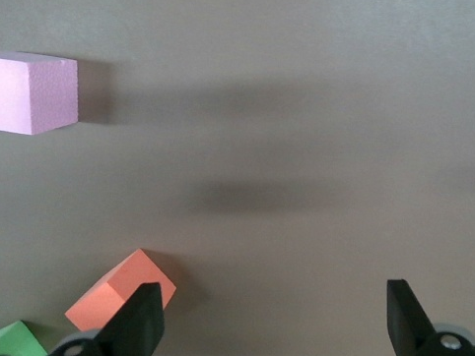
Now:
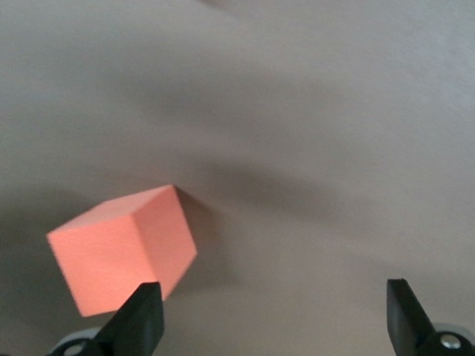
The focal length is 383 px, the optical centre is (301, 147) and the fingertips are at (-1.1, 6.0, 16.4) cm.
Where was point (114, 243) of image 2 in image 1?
[104, 303]
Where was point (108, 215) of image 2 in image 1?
[96, 287]
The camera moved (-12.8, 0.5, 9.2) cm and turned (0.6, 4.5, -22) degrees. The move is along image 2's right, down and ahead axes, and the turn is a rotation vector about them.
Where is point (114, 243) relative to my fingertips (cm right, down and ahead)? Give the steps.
Match in image 1: (104, 303)
Lens distortion: small
Corrected for the turn = (104, 303) rotated by (-0.6, -4.5, 22) degrees = (16, 220)
Shift in x = 16 - 114 = -98 px
Pixels from centre = 16 - 301 = -285 px
Depth = (focal length * move right - pixels from centre * move ahead) / shift = (383 * (-12.8) - (-285) * 9.2) / (-98) = (-4902.4 - (-2622)) / (-98) = -2280.4 / (-98) = 23.3 cm
Right of the camera = (x - centre x) * depth / focal length = (114 - 301) * 23.3 / 383 = -11.4 cm
Down from the camera = (y - centre y) * depth / focal length = (243 - 147) * 23.3 / 383 = 5.8 cm
Offset = (right, down, depth) - fingertips = (-11.4, 5.8, 23.3) - (-1.1, 6.0, 16.4) = (-10.3, -0.2, 6.9) cm
Between the fingers? no
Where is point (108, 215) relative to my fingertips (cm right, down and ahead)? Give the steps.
Match in image 1: (96, 287)
Lens distortion: small
Corrected for the turn = (96, 287) rotated by (-0.6, -4.5, 22) degrees = (14, 201)
Shift in x = 14 - 108 = -94 px
Pixels from centre = 14 - 301 = -287 px
Depth = (focal length * move right - pixels from centre * move ahead) / shift = (383 * (-12.8) - (-287) * 9.2) / (-94) = (-4902.4 - (-2640.4)) / (-94) = -2262 / (-94) = 24.1 cm
Right of the camera: about -12.3 cm
Down from the camera: about 4.4 cm
Offset = (right, down, depth) - fingertips = (-12.3, 4.4, 24.1) - (-1.1, 6.0, 16.4) = (-11.2, -1.6, 7.7) cm
Between the fingers? no
